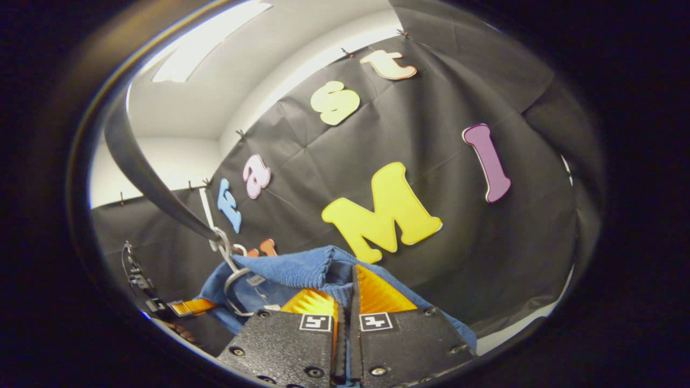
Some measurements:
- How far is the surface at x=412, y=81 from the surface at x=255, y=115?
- 1816 millimetres
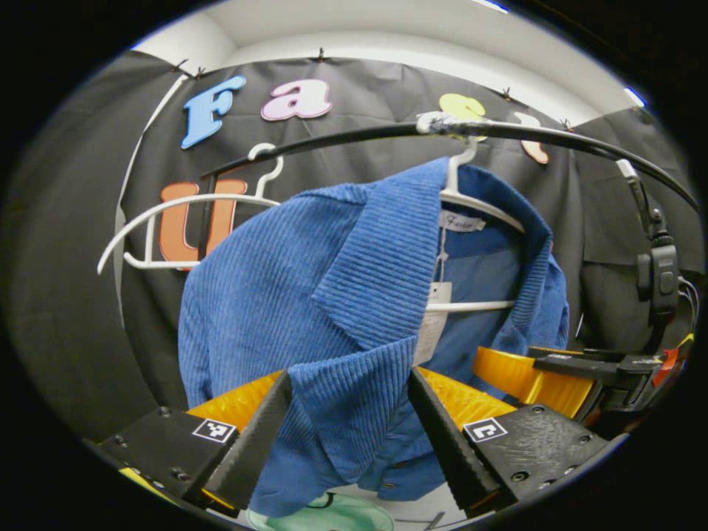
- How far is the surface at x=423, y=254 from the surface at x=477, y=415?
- 96 millimetres
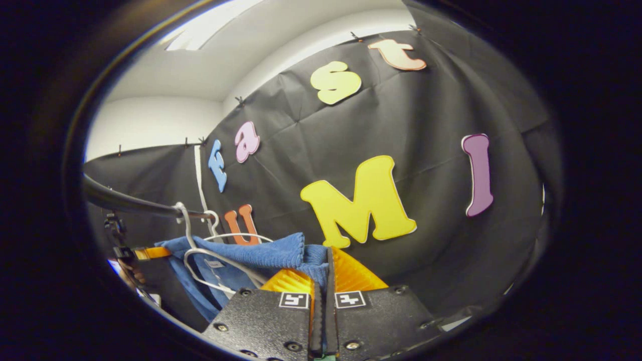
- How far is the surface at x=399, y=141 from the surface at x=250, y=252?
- 475 millimetres
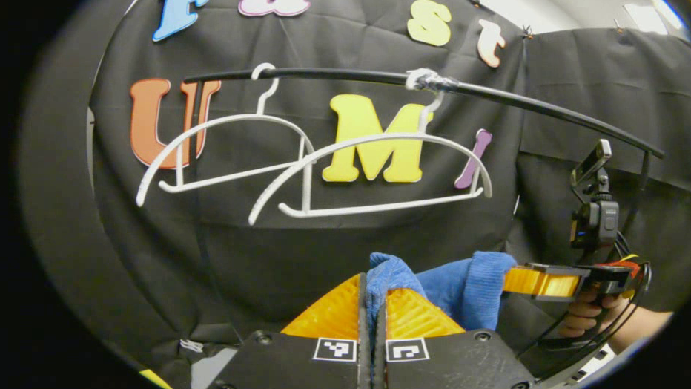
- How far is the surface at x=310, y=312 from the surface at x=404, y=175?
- 724 millimetres
